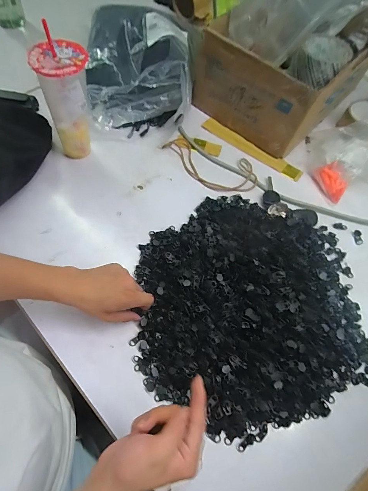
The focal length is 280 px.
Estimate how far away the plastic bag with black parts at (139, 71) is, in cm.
61.1
